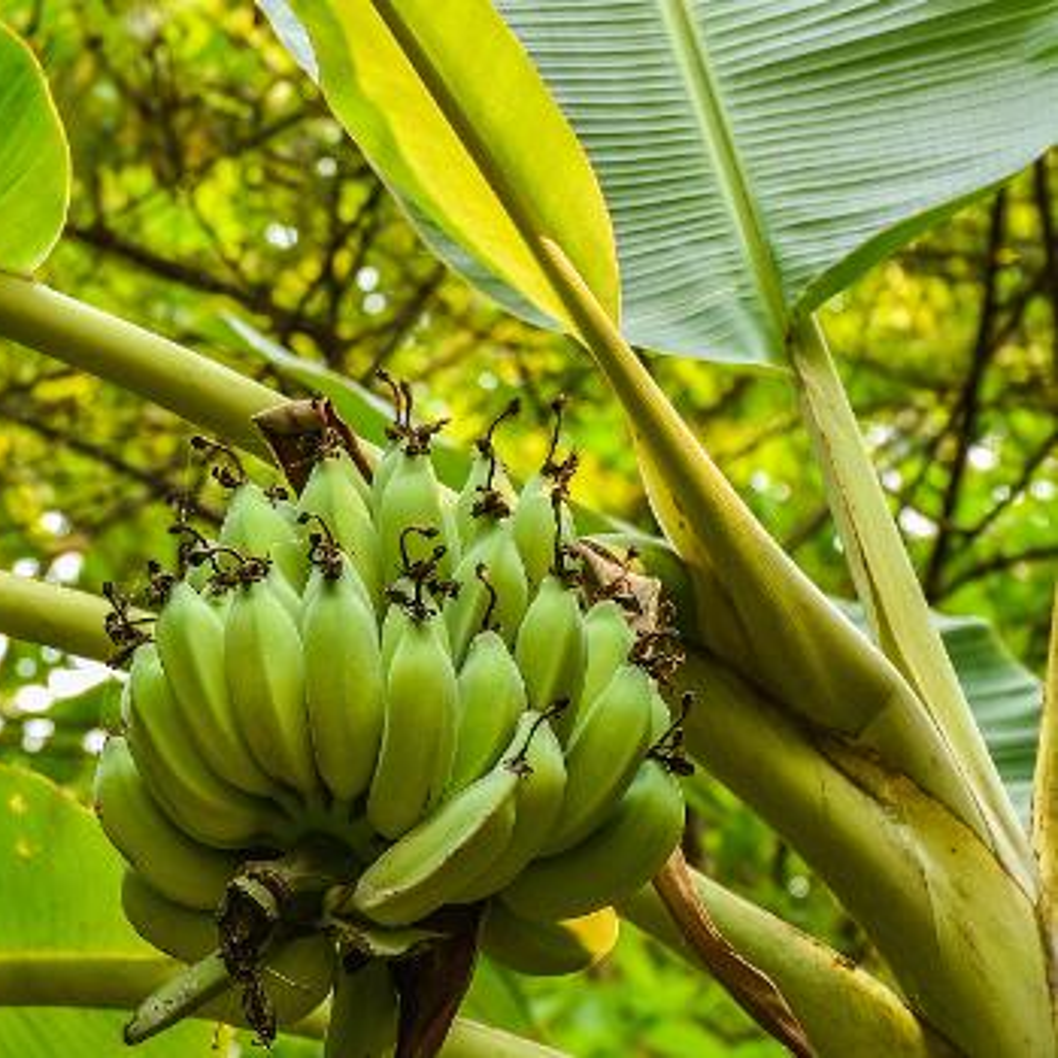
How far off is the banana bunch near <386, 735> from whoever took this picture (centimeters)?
Depth: 170.6 centimeters.

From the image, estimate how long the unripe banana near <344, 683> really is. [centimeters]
Roughly 11.7 centimeters.

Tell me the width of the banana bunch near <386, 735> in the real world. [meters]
It measures about 0.331 meters.

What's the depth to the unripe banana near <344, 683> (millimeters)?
The camera is 1716 millimeters from the unripe banana near <344, 683>.

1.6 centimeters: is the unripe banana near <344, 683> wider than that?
yes

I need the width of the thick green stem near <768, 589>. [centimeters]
My estimate is 6.3 centimeters.

